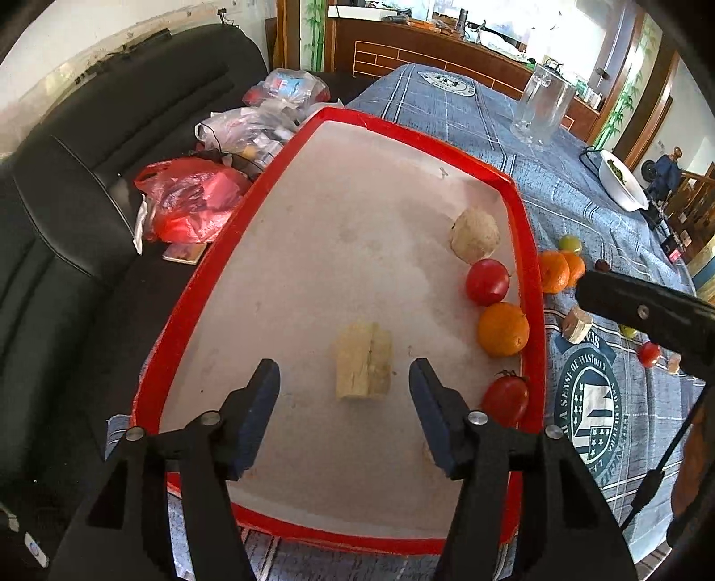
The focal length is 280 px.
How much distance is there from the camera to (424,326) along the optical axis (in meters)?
0.163

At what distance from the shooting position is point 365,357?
10.9 cm

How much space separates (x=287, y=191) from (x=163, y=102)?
773 mm

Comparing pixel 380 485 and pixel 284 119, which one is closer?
pixel 380 485

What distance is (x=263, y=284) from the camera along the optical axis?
15.9cm

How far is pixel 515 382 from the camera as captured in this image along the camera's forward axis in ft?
0.424

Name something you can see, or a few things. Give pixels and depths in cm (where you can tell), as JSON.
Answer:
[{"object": "glass mug", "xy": [541, 107]}, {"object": "pale cut fruit chunk", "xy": [364, 367], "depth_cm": 10.7}, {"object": "blue checked cloth", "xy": [577, 192]}, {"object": "red-rimmed tray", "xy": [192, 288], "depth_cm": 12.5}, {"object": "green fruit", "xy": [570, 243], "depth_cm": 20.7}, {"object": "black sofa", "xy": [81, 148]}]

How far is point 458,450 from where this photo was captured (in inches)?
2.46

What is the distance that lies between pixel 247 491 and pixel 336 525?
0.161 ft

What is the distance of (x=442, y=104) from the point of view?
350mm

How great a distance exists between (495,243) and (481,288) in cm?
4.3

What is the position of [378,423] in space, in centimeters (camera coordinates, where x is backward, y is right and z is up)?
(-13.3, 1.8, -6.8)

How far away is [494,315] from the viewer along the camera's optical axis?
0.148 m

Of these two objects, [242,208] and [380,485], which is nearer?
[380,485]

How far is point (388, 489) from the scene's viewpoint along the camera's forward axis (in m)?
0.116

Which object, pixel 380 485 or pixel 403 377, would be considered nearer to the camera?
pixel 380 485

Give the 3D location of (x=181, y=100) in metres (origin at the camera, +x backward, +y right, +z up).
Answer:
(-0.584, -0.502, 0.596)

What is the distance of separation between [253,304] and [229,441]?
0.315 feet
